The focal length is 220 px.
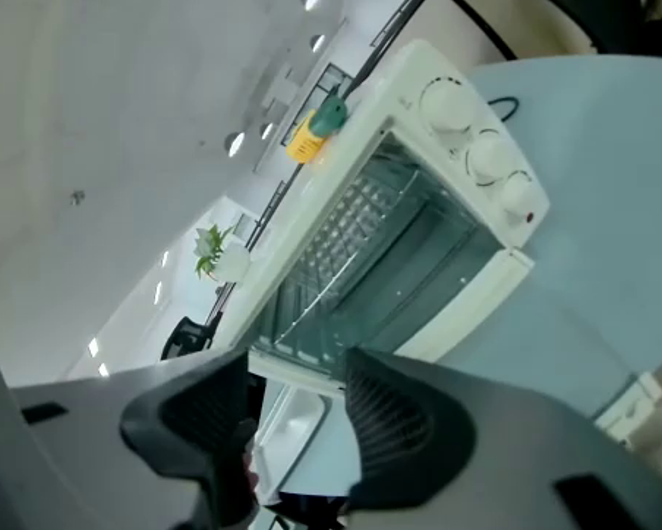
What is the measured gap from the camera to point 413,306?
1.220ft

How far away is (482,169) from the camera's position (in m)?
0.175

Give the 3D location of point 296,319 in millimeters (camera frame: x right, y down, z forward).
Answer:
(-65, 107, 420)

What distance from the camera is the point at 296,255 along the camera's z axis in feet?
0.694

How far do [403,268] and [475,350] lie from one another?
0.674 ft

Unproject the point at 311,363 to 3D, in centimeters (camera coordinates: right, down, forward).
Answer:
(-3.0, 16.5, 35.6)

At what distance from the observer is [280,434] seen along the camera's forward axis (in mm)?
510

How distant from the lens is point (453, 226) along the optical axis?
14.23 inches

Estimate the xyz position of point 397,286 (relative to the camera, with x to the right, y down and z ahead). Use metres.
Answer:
(0.128, 0.042, 0.427)

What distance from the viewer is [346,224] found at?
1.566 feet

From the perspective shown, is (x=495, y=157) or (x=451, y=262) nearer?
(x=495, y=157)

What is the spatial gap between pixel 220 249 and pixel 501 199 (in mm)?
359

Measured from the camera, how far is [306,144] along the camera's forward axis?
0.872ft

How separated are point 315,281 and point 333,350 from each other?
0.592 feet

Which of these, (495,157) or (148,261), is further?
(148,261)

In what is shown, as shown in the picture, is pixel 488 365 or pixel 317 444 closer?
pixel 488 365

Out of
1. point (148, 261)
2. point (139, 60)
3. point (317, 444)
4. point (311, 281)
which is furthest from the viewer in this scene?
point (148, 261)

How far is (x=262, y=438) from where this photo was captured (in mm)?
549

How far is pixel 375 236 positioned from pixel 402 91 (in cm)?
36.2

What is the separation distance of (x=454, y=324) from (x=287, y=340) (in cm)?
25.5

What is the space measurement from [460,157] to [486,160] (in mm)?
25

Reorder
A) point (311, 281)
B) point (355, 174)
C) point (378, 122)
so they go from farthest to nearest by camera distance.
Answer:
point (311, 281), point (355, 174), point (378, 122)

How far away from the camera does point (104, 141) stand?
5.468 ft
